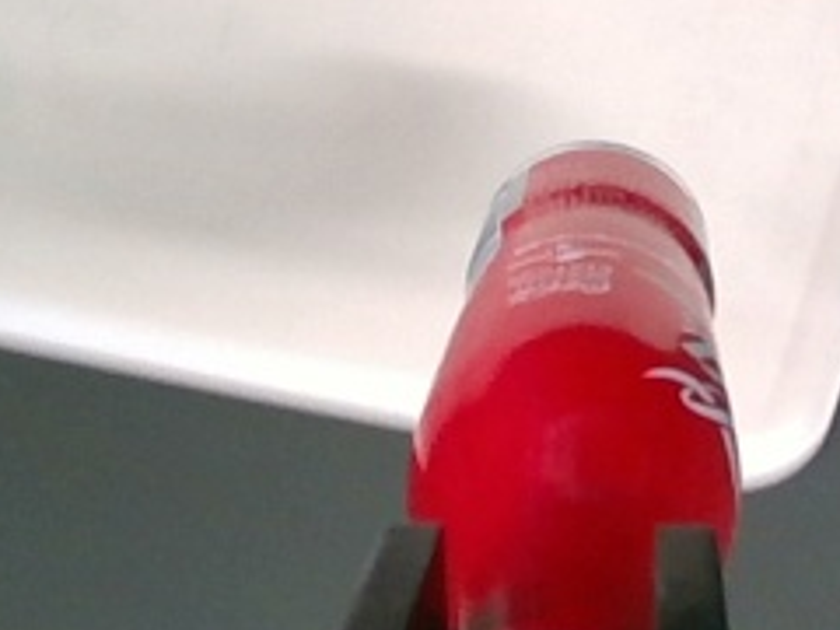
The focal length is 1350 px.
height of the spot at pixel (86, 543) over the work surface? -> Its height is 0.0 cm.
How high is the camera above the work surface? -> The camera is at 41.0 cm.
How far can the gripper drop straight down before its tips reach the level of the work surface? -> The drop is 28.6 cm.
